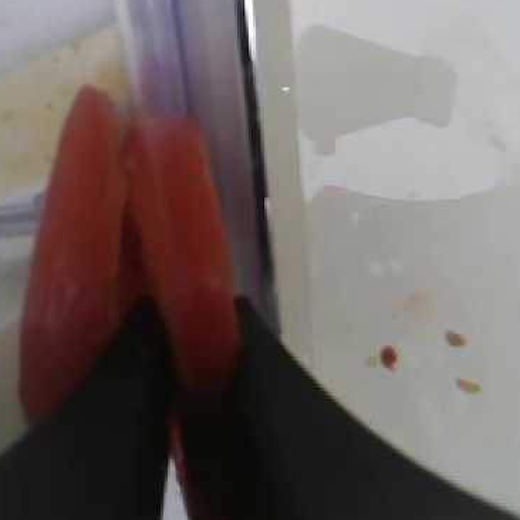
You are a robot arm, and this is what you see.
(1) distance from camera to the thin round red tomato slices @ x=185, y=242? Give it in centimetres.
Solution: 9.4 cm
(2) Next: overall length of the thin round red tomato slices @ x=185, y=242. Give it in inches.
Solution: 1.6 in
